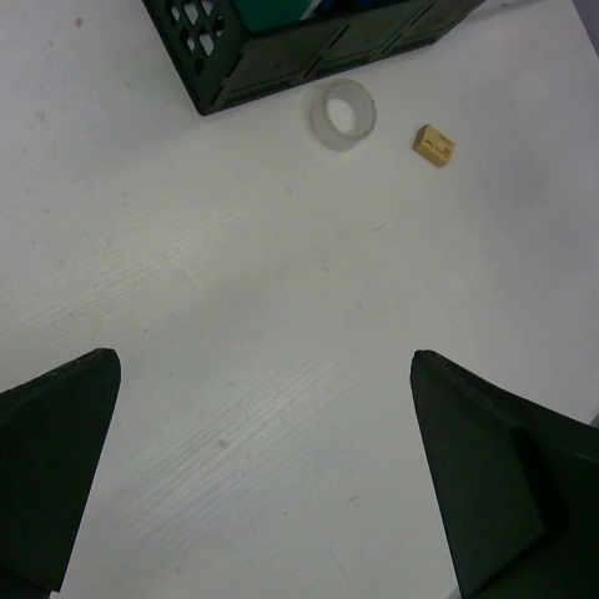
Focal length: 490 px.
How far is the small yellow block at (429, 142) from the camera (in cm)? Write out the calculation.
Actual size: about 3.5 cm
Endpoints: (417, 133), (450, 158)
Size in pixels = sqrt((450 - 417)^2 + (158 - 133)^2) = 41 px
Depth = focal length * actual size / size in pixels = 490 * 3.5 / 41 = 41.8 cm
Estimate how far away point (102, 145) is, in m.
0.30
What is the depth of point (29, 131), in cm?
28.5
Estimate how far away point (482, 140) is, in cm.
45.1
